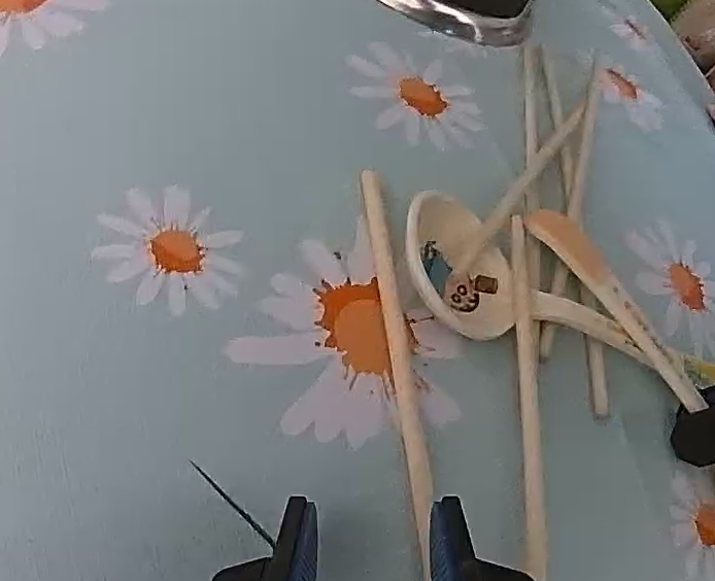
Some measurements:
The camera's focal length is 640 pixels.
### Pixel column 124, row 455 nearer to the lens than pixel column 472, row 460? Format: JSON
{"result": true}

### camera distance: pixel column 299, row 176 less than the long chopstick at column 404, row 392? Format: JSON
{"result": false}

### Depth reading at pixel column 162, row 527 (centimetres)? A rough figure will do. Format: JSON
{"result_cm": 12}

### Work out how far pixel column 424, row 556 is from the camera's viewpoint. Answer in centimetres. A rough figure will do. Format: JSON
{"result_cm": 14}

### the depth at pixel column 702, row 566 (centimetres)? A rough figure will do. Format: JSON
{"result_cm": 17}

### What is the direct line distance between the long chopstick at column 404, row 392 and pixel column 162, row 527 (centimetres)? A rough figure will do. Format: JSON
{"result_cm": 7}

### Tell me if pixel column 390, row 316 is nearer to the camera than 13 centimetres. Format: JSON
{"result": false}

